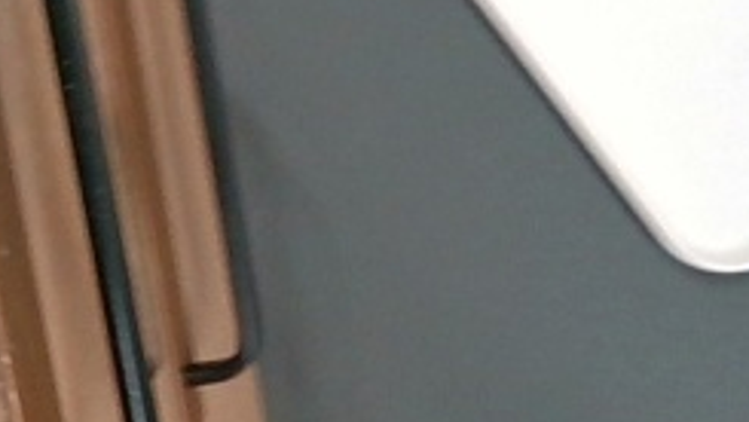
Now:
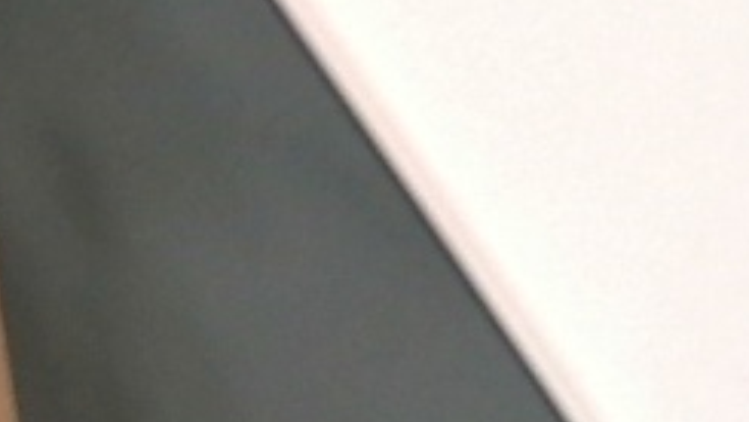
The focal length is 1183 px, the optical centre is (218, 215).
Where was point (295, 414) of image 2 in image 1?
[420, 183]
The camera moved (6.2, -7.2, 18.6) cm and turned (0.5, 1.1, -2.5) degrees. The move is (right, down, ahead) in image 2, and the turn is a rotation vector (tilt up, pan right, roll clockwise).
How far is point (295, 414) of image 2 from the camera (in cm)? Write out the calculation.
Match in image 1: (420, 183)
Lens distortion: small
Without the rotation = (420, 183) rotated by (-0.5, -1.1, 2.5) degrees = (398, 202)
Disparity in y = 202 - 414 = -212 px
Pixels from centre = 202 - 215 = -13 px
Depth = (focal length · move down - pixels from centre · move ahead) / disparity = (1183 · (-7.2) - (-13) · 18.6) / (-212) = (-8517.6 - (-241.8)) / (-212) = -8275.8 / (-212) = 39.0 cm
